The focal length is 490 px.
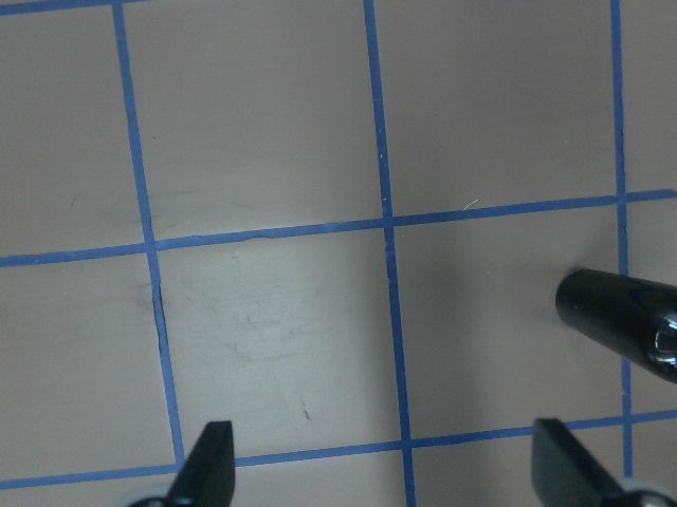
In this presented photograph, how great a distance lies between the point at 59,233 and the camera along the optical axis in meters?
0.488

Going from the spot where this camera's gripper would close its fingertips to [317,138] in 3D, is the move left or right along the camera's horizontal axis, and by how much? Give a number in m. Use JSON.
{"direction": "left", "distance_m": 0.037}

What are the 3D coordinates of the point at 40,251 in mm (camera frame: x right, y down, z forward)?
(-303, -1, 489)

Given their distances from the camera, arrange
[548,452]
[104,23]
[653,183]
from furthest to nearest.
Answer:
[653,183] > [104,23] > [548,452]

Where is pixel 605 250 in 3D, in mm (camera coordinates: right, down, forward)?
(272, -2, 507)

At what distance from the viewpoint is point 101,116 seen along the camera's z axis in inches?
18.77

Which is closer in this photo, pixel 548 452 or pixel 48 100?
pixel 548 452

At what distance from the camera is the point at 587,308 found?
44.4 cm

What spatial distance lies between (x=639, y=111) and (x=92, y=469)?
2.218ft

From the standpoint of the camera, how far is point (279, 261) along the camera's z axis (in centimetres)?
49.8

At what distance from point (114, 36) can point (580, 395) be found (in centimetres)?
59.8

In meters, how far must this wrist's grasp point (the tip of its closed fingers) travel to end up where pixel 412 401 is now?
0.376

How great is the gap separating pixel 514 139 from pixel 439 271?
152 millimetres

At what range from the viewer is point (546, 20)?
479 mm

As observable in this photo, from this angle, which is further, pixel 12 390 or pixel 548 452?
pixel 12 390

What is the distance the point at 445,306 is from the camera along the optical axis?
0.508 metres

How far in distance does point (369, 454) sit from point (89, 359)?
30.9 cm

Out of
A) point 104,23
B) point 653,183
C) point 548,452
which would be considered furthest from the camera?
point 653,183

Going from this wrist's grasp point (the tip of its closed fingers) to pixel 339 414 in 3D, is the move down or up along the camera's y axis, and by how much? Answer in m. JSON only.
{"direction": "down", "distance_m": 0.113}

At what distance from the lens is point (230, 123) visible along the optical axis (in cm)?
48.1

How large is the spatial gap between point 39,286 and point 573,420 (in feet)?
1.886

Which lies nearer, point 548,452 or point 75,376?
point 548,452

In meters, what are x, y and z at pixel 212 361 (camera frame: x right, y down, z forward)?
(-0.136, 0.113, 0.507)

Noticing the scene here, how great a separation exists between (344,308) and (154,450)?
0.822ft

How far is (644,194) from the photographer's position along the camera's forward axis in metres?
0.501

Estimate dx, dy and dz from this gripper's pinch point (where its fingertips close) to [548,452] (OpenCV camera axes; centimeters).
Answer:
(4.4, -0.4, -2.6)

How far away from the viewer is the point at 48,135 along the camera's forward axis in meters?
0.477
